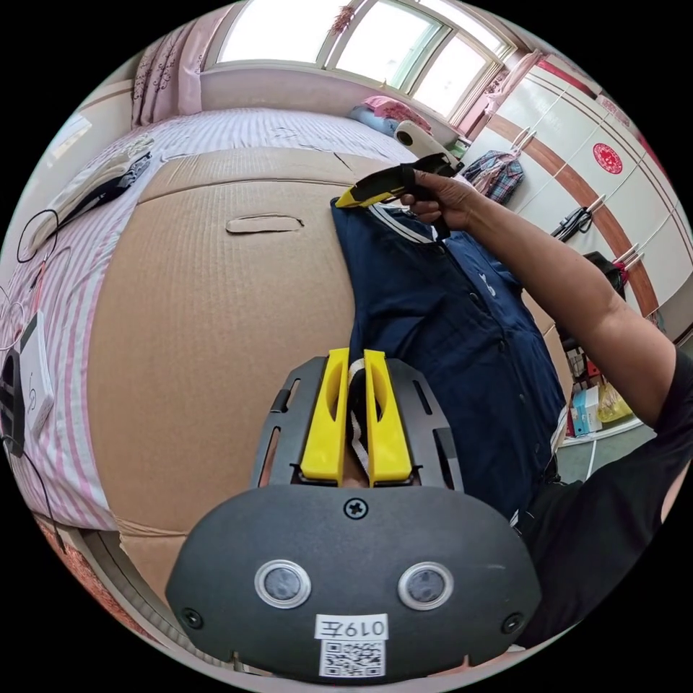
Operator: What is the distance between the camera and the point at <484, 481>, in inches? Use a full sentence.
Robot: Measured from the camera, the point at <484, 481> is 10.2 in away.
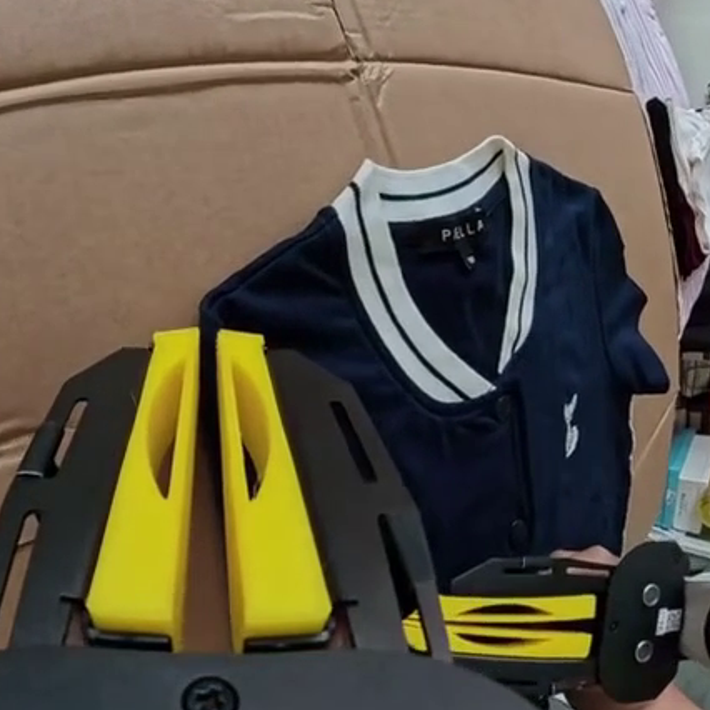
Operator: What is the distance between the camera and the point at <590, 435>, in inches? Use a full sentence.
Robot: Measured from the camera, the point at <590, 435> is 25.2 in away.
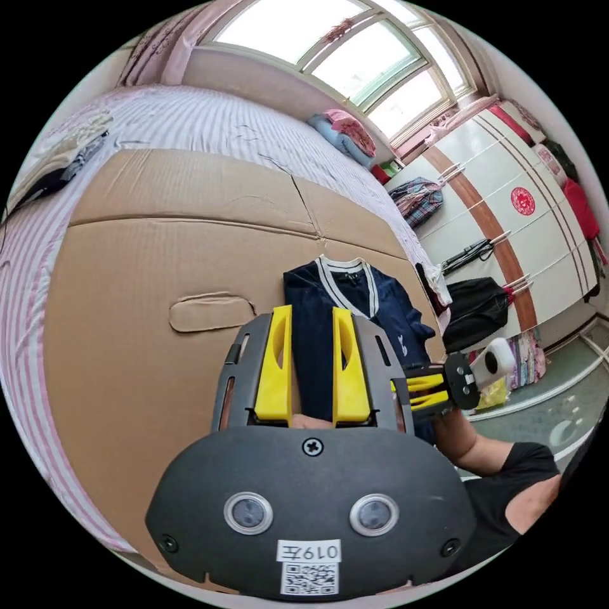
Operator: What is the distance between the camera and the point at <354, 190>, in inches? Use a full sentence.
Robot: Measured from the camera, the point at <354, 190> is 44.6 in away.
